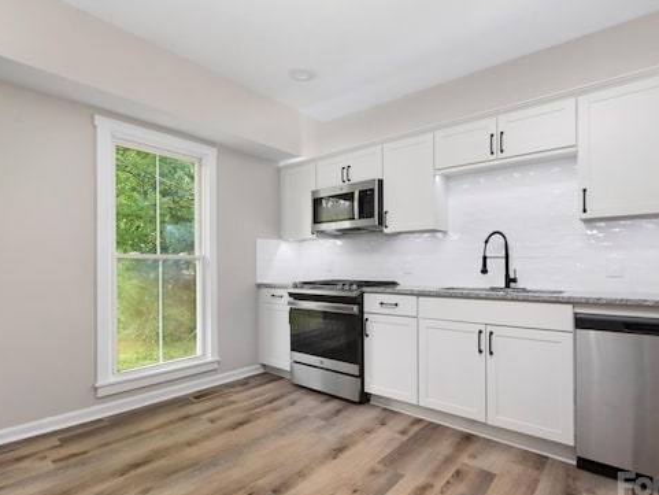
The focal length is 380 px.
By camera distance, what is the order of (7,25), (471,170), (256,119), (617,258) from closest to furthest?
(7,25), (617,258), (471,170), (256,119)

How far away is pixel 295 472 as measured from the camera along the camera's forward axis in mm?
2039

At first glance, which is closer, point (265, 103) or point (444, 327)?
point (444, 327)

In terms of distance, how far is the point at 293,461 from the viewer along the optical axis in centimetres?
215

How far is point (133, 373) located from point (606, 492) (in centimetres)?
315

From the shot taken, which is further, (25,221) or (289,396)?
(289,396)

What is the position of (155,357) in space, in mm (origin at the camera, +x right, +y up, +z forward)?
(-1491, -942, 3196)

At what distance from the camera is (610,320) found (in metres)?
2.04

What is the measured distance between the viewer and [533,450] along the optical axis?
2.31 metres

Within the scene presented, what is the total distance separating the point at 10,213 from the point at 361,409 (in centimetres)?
280

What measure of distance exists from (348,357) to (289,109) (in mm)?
2563

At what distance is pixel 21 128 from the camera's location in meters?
2.48

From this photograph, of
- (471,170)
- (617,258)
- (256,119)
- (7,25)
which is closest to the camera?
(7,25)

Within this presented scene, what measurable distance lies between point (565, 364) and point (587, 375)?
12 cm

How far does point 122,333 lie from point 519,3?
11.9ft

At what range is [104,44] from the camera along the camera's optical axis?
102 inches

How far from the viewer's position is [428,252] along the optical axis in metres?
3.47

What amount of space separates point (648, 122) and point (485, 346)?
5.29 feet

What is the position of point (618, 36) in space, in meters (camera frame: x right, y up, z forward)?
(1.90, 1.38, 2.61)

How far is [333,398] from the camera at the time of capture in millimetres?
3206

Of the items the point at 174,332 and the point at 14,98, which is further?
the point at 174,332

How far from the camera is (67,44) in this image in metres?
2.40

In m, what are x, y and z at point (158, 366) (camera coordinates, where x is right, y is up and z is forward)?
(-1.46, -1.02, 3.17)
